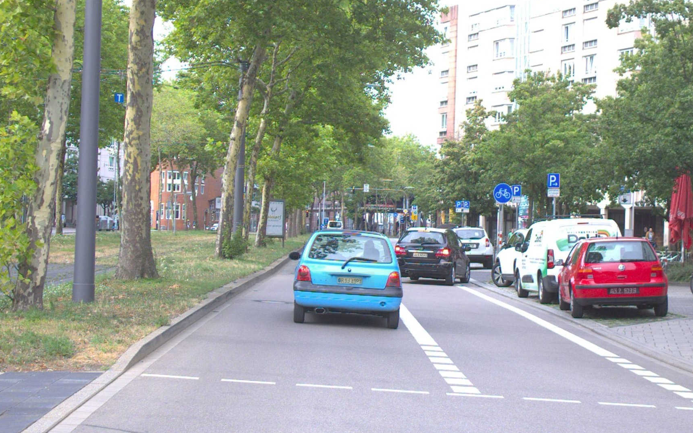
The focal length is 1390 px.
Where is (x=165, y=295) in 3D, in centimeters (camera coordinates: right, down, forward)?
(-295, 127, 2253)

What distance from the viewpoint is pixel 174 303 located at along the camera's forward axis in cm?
2027

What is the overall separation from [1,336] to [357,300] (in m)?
6.19

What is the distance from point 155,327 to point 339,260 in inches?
174

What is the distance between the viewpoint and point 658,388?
14.7 meters

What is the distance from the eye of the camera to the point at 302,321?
68.4ft

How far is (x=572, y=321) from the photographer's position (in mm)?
24597

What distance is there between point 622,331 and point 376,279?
4.94m

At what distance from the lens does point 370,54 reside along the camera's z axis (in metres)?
44.9

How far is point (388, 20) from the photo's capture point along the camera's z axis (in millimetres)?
45839

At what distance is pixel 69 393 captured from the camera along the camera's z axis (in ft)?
37.9

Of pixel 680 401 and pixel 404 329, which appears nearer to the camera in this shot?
pixel 680 401

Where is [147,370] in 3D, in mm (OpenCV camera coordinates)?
(-1932, 1492, 13500)

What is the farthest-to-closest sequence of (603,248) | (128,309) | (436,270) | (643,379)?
(436,270)
(603,248)
(128,309)
(643,379)

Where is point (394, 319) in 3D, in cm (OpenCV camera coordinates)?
(69, 145, 1976)

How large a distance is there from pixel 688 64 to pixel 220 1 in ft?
49.8

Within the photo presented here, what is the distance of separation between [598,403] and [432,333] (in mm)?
7150

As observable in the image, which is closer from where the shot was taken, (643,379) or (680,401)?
(680,401)

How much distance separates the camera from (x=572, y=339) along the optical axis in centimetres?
2040

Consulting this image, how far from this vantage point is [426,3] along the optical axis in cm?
4496

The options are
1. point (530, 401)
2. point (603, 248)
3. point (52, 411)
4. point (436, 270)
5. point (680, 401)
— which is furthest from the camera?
point (436, 270)

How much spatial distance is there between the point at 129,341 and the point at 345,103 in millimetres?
59548

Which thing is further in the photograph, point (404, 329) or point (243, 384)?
point (404, 329)
